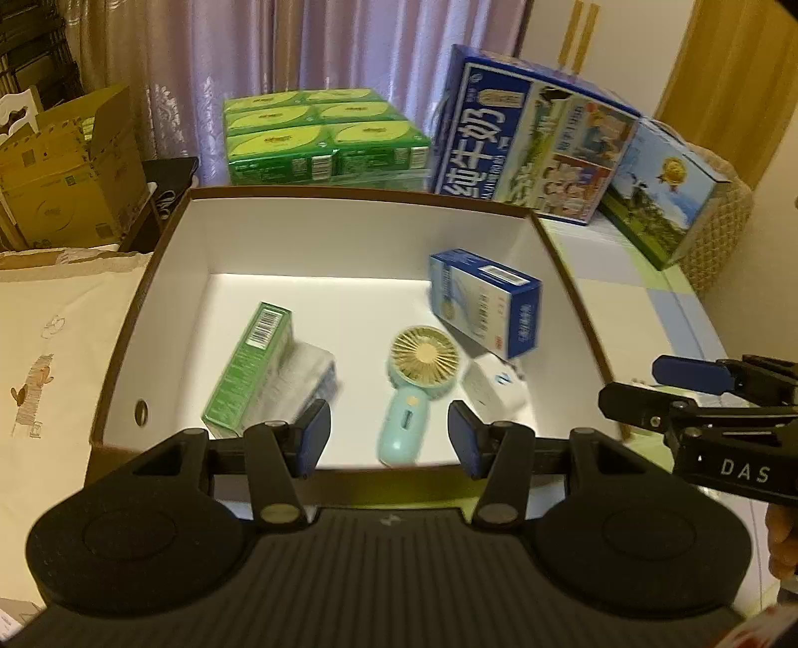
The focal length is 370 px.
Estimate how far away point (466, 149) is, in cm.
46.7
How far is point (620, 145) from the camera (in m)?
0.436
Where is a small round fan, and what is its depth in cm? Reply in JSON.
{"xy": [425, 358], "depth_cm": 32.4}
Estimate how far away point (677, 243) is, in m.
0.478
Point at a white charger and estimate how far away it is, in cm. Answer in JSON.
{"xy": [494, 390], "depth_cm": 29.8}
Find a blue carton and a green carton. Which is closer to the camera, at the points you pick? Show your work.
Blue carton: at (492, 302), depth ≈ 29.9 cm
Green carton: at (295, 154), depth ≈ 40.0 cm
Depths: 29.9 < 40.0
Closer to the camera: blue carton
